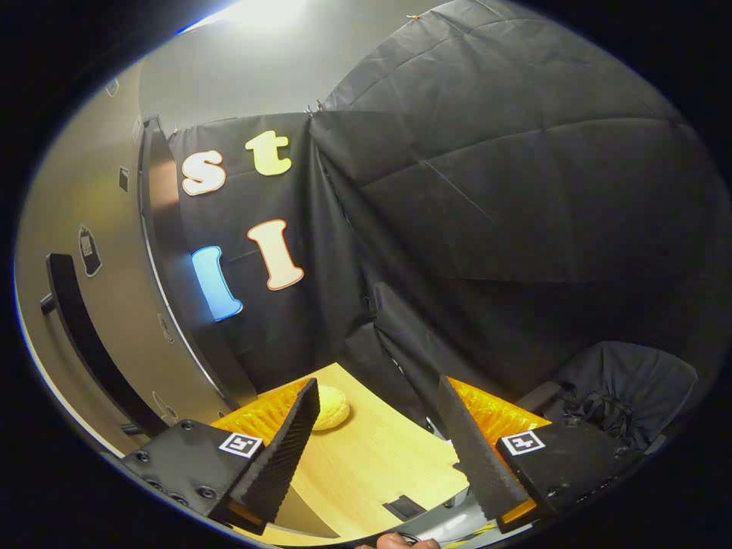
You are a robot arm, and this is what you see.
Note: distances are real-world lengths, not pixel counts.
**Question:** Pixel column 316, row 451 and pixel column 456, row 436: distance? No need to be exact.
**Answer:** 57 cm

**Question:** Pixel column 204, row 313 is how far from the camera? No need to be exact.
**Answer:** 47 cm

**Question:** Does pixel column 456, row 436 lie farther from the camera than pixel column 313, row 126? Reply YES or NO.
**Answer:** NO

